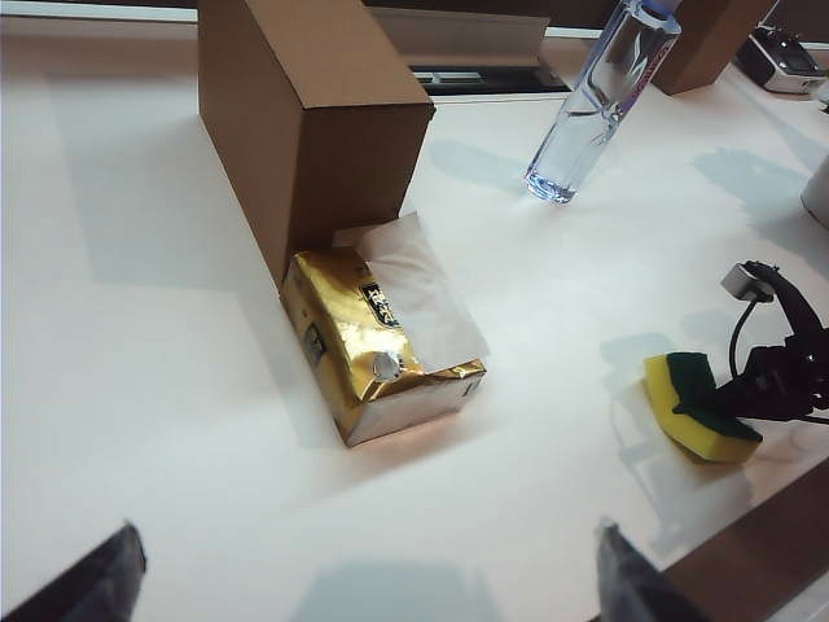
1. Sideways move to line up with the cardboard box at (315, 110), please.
That's 6 centimeters to the left.
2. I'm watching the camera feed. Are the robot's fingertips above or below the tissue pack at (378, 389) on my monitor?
In the shot, the robot's fingertips are below the tissue pack at (378, 389).
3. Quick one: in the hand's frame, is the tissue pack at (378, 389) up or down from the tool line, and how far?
Shift 15 centimeters down.
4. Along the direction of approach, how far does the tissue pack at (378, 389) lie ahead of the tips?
The tissue pack at (378, 389) is 24 centimeters ahead.
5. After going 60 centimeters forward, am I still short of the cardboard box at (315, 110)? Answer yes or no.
No.
